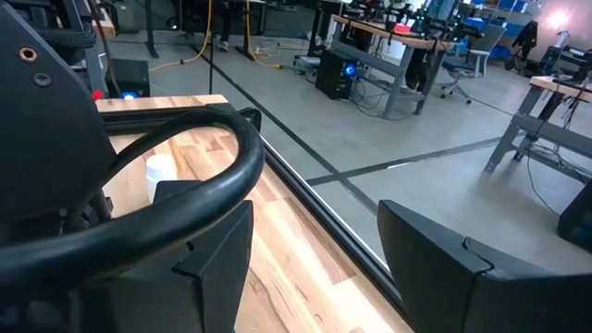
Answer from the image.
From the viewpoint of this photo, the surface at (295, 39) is 5.758 m away.
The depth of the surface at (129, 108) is 0.669 m.
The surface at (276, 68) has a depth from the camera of 4.436 m.
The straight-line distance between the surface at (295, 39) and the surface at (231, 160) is 5.712 m.
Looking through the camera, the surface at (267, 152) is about 0.591 m away.
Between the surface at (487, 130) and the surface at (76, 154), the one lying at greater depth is the surface at (487, 130).
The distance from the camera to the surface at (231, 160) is 0.578 m.
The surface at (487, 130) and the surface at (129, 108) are 4.064 m apart.
